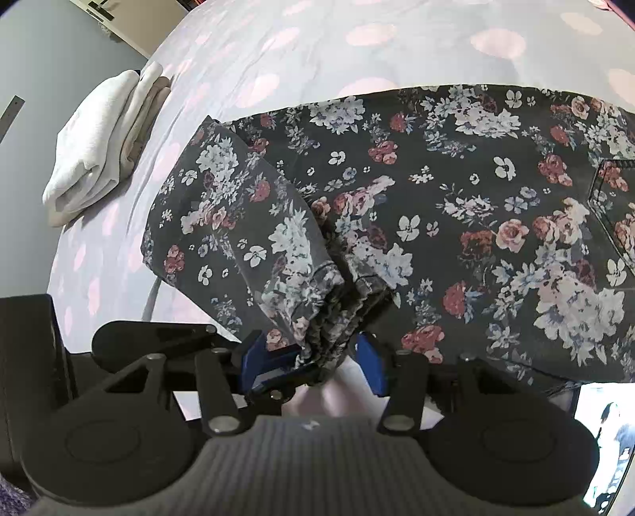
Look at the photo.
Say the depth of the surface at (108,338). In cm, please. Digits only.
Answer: 17.2
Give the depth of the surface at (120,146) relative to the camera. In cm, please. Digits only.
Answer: 45.8
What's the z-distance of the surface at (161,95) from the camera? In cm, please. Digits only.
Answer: 54.6
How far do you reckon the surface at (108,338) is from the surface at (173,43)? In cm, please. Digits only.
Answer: 122.1
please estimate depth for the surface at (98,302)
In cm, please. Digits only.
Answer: 42.8
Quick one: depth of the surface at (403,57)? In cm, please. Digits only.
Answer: 27.3
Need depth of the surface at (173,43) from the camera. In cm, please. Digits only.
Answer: 83.4
